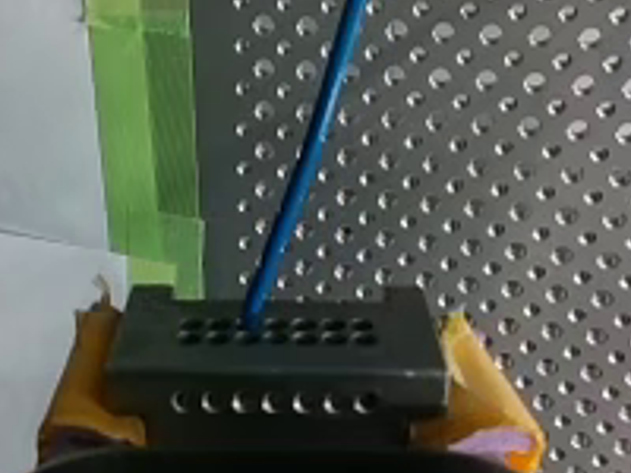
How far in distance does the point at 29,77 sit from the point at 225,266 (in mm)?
135

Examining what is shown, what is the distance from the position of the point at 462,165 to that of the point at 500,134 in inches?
0.87

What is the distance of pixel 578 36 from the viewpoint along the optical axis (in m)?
0.402

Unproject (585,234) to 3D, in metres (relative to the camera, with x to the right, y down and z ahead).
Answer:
(0.123, -0.001, 0.442)

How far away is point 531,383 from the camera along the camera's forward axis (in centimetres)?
47.6

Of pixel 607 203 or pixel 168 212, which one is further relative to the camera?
pixel 168 212

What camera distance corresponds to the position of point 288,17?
42.1 cm

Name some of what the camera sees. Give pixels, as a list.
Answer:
- blue cable [332,105]
- connector [279,354]

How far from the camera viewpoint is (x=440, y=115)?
43.0 cm

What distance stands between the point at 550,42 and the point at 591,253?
0.100m

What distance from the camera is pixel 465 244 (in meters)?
0.454

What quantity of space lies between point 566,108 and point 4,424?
37.2 cm

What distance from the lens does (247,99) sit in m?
0.441

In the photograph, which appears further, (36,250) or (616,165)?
(36,250)

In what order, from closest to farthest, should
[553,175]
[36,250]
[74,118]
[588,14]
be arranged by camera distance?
[588,14] < [553,175] < [74,118] < [36,250]

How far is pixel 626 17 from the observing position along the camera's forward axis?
39.7 cm

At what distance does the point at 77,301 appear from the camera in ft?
1.676

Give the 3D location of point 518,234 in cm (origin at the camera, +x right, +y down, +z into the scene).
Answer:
(9.4, -0.1, 44.4)
